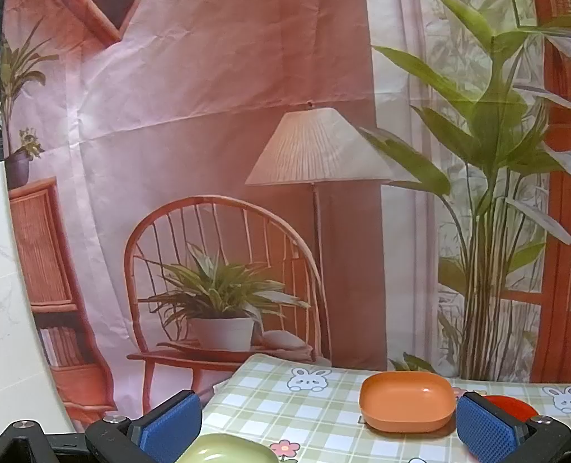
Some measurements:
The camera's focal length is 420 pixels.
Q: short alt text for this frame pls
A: Gripper over table with colorful dishes
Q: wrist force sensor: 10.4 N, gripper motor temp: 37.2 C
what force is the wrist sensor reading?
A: 10.4 N
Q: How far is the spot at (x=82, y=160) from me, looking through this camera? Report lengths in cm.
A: 74.7cm
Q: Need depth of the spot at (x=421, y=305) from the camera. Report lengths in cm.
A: 63.8cm
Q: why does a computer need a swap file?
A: It gives the OS disk space to move memory pages to when RAM runs low.
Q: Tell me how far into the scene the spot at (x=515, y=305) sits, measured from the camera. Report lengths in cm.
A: 57.9cm
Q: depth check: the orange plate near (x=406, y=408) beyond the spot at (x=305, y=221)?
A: no
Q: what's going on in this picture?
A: A gripper with blue pads is over a checkered tablecloth with a few colorful dishes, in front of a wrinkled backdrop printed with a room scene.
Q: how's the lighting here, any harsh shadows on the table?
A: The lighting is soft and even, with no harsh shadows on the table.
